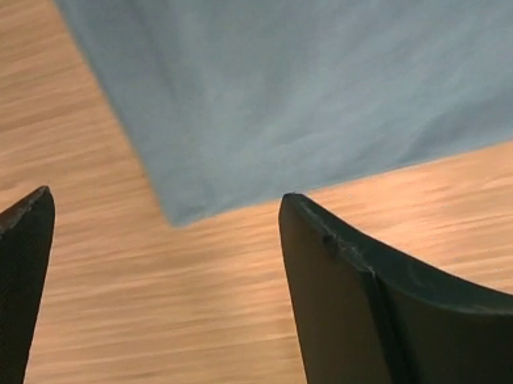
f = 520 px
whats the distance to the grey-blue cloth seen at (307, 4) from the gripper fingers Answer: 3.1 in
